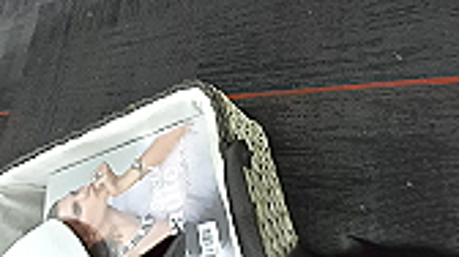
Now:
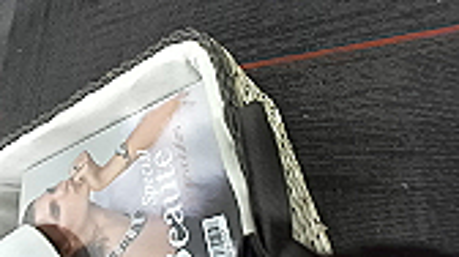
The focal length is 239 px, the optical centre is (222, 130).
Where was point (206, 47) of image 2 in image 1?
[208, 96]
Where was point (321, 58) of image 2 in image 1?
[303, 95]
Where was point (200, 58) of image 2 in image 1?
[203, 102]
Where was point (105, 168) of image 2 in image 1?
[121, 178]
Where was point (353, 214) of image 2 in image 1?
[320, 228]
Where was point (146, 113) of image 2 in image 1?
[157, 136]
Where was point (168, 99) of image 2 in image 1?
[176, 127]
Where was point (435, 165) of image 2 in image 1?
[387, 192]
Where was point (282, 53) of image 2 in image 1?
[273, 87]
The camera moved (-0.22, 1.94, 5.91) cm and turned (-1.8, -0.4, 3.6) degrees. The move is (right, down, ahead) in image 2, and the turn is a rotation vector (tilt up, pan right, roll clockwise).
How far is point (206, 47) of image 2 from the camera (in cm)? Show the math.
Match in image 1: (208, 96)
Lens distortion: small
With the camera's turn undone = (208, 96) rotated by (1.8, 0.4, -3.6) degrees = (207, 89)
Shift in y = 89 - 47 = 42 px
Pixels from centre = 89 - 130 = -41 px
Depth = (focal length * move down - pixels from centre * move ahead) / shift = (239 * 1.94 - (-41) * 5.91) / 42 = (463.66 - (-242.31)) / 42 = 705.97 / 42 = 16.8 cm
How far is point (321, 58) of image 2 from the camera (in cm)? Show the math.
Match in image 1: (303, 95)
Lens distortion: small
With the camera's turn undone = (303, 95) rotated by (1.8, 0.4, -3.6) degrees = (303, 82)
Shift in y = 82 - 58 = 24 px
Pixels from centre = 82 - 130 = -48 px
Depth = (focal length * move down - pixels from centre * move ahead) / shift = (239 * 1.94 - (-48) * 5.91) / 24 = (463.66 - (-283.68)) / 24 = 747.34 / 24 = 31.1 cm
